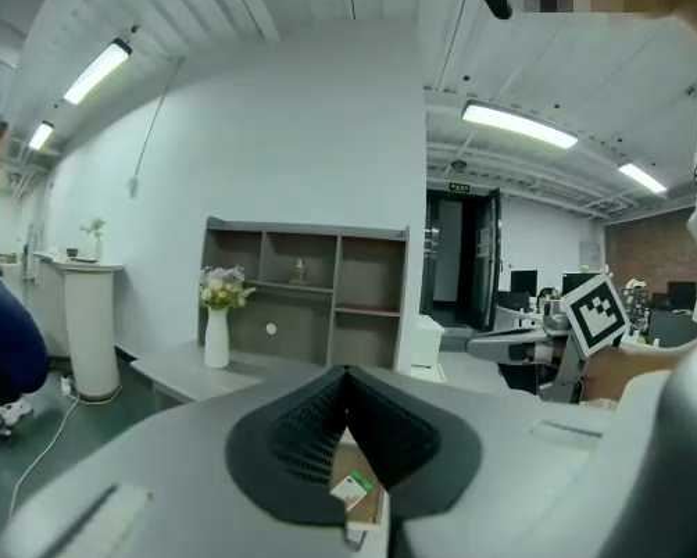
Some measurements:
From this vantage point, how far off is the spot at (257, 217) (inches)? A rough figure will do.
The depth is 35 inches.
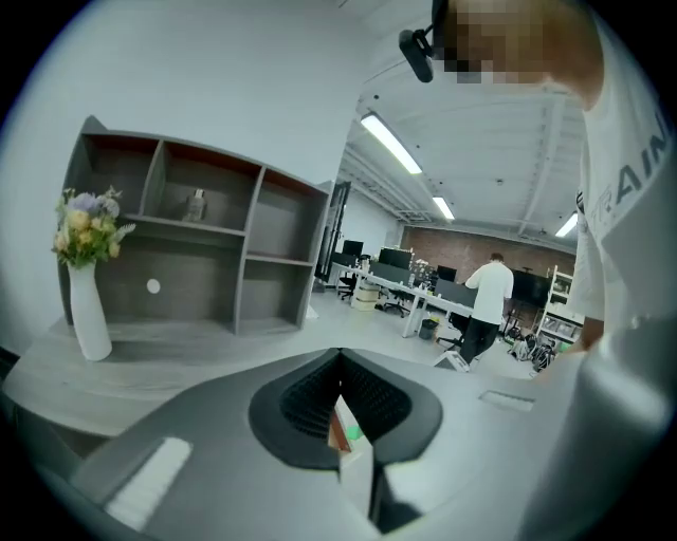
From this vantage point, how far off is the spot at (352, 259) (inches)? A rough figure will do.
The depth is 126 inches.
